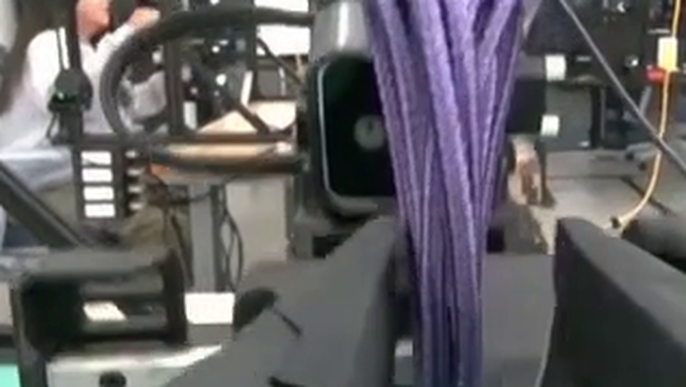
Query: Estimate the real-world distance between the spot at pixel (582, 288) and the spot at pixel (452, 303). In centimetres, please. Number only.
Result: 1.9
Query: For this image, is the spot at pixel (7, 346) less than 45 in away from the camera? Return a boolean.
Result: true
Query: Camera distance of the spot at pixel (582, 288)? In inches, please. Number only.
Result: 3.5
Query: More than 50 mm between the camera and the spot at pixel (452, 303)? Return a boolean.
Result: true
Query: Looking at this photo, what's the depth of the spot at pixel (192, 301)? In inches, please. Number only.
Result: 28.6
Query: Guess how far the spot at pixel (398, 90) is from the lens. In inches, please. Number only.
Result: 3.8
